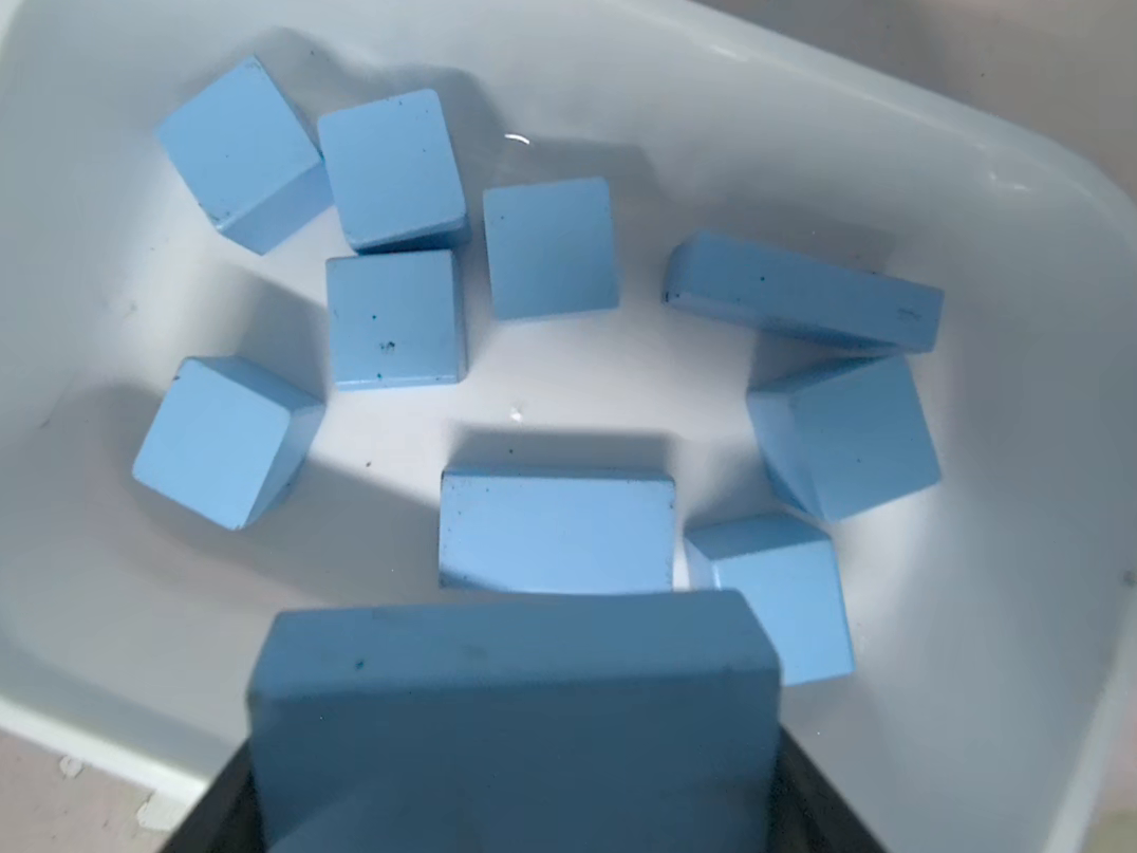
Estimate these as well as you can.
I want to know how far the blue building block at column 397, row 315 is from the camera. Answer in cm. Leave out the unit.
16.8
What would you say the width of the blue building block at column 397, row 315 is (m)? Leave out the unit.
0.031
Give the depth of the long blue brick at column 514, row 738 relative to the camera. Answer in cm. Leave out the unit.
7.7
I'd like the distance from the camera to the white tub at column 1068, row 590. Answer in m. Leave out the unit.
0.148
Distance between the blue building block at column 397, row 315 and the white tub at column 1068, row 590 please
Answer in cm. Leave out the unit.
15.3
